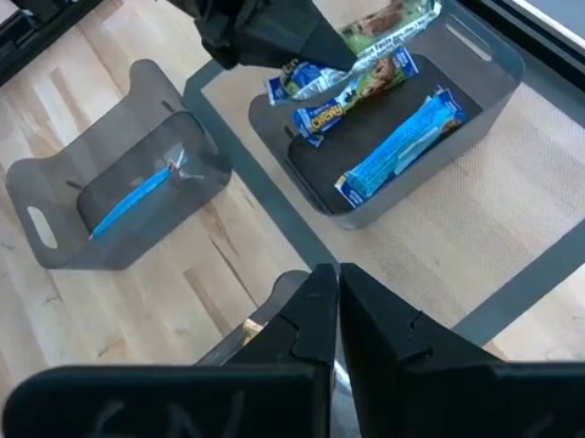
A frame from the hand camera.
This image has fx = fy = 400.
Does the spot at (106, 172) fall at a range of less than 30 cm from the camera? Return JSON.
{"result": false}
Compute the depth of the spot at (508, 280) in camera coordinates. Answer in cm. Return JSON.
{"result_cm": 32.6}
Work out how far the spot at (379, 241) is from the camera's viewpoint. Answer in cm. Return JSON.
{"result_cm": 36.6}
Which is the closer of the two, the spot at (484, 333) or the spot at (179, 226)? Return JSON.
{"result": "spot at (484, 333)"}
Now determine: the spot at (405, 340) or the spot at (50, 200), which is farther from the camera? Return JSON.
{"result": "spot at (50, 200)"}
